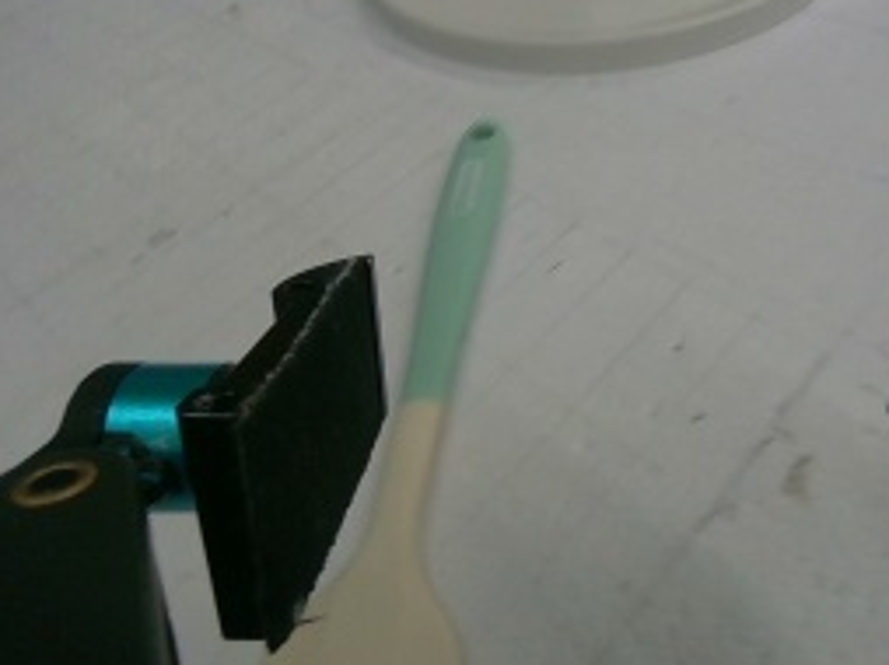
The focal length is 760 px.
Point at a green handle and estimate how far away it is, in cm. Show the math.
Location: (470, 208)
Edge pixels: (428, 257), (483, 270)
Size in pixels = sqrt((483 - 428)^2 + (270 - 257)^2) = 57 px
Physical size: about 1.5 cm
Distance from the camera = focal length * physical size / size in pixels = 760 * 1.5 / 57 = 20.0 cm
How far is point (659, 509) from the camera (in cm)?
15.9
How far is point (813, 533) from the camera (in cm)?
15.2
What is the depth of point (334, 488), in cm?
8.4
